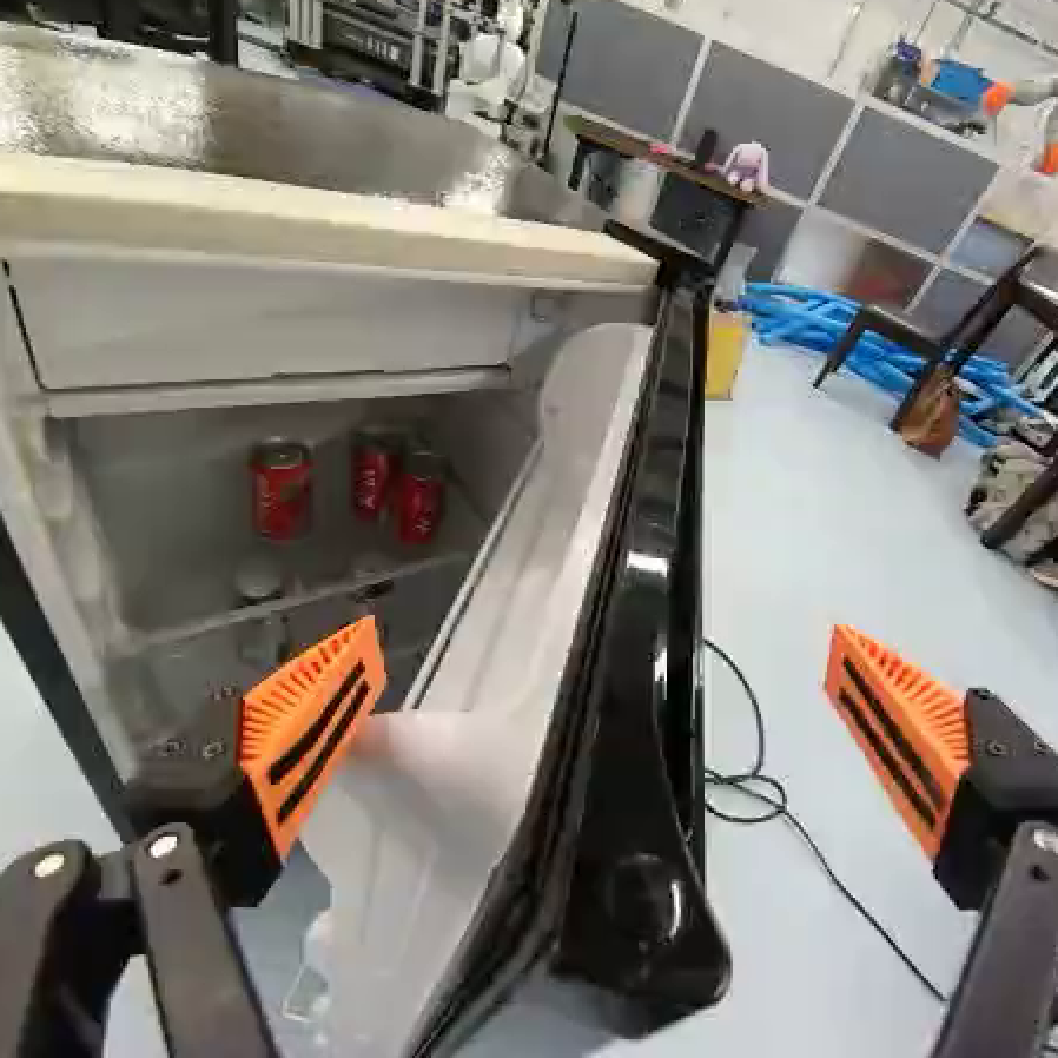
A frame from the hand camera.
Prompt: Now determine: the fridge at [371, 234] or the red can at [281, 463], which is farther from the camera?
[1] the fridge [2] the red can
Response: 2

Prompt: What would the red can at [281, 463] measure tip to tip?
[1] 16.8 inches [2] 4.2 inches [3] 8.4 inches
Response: 2

